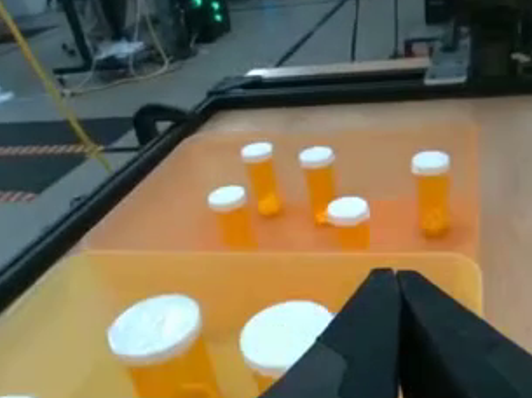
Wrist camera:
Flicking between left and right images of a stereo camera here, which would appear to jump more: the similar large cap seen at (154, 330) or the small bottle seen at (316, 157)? the similar large cap
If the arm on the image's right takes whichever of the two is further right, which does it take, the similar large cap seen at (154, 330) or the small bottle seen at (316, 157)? the small bottle
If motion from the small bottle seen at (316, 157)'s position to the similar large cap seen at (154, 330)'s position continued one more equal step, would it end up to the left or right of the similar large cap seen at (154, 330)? left
